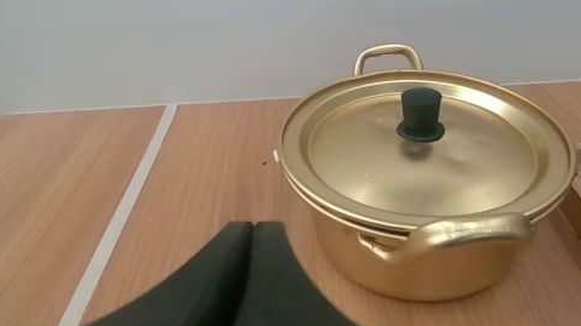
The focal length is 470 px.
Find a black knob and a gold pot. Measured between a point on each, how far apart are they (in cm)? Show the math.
Black knob: pixel (420, 125), depth ~ 27.2 cm
Gold pot: pixel (427, 172), depth ~ 25.2 cm
Offset across the image ~ 2.5 cm
Depth offset = 27.2 - 25.2 = 2.0 cm
Total distance = sqrt(offset across the image**2 + depth offset**2) = sqrt(2.5**2 + 2.0**2) = 3.2 cm
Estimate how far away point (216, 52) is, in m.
0.474
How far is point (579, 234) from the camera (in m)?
0.303
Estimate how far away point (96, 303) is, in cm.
27.9
